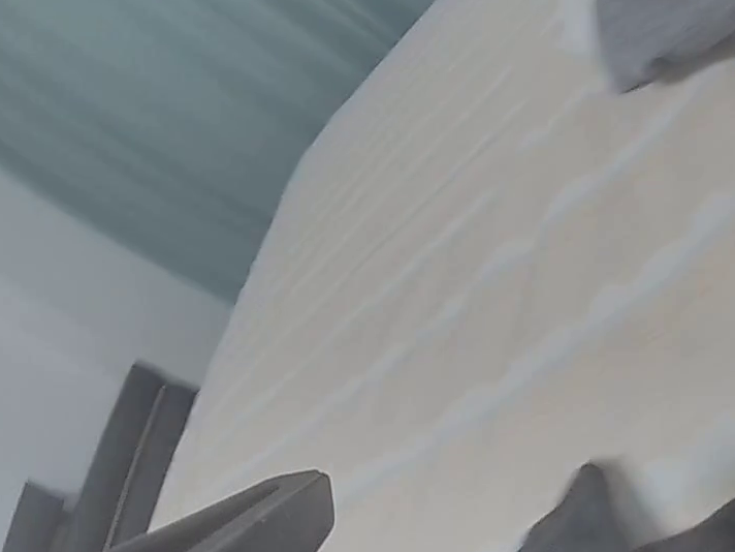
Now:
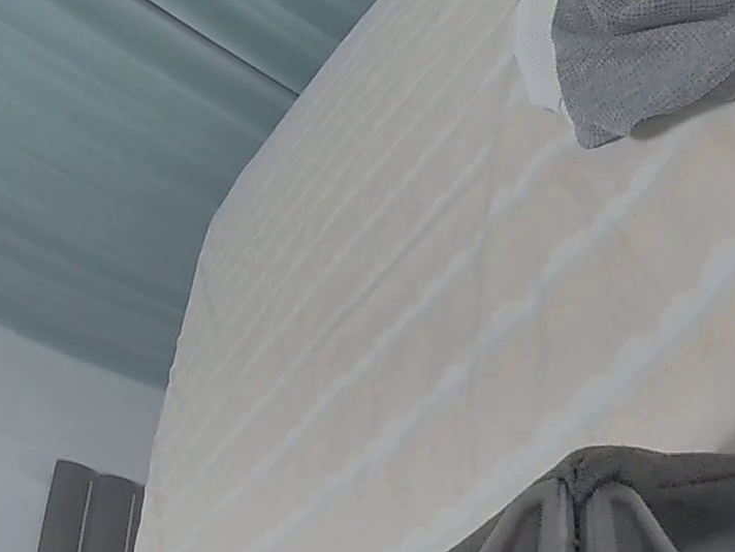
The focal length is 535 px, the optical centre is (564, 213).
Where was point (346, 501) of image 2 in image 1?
[340, 419]
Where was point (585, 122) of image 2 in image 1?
[612, 62]
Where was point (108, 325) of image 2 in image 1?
[196, 248]
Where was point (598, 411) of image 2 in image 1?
[564, 357]
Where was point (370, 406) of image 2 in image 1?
[380, 332]
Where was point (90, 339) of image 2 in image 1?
[178, 259]
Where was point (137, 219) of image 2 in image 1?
[233, 151]
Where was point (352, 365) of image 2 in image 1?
[375, 292]
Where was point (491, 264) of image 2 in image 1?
[507, 202]
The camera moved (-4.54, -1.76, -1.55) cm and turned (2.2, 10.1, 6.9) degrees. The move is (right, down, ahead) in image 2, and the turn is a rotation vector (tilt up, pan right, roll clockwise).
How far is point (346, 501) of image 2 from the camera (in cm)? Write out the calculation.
In image 1: (340, 419)
Lens distortion: too large to triangulate
Depth by eye ≈ 32.0 cm
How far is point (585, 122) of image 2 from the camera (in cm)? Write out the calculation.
In image 1: (612, 62)
Lens distortion: small
Corrected for the turn = (612, 62) rotated by (-2.2, -10.1, -6.9) degrees = (500, 85)
Disparity in x = 500 - 585 = -85 px
Pixels from centre = 500 - 564 = -64 px
Depth = (focal length × move right - pixels from centre × move ahead) / disparity = (535 × (-4.54) - (-64) × (-1.55)) / (-85) = (-2428.9 - 99.2) / (-85) = -2528.1 / (-85) = 29.7 cm
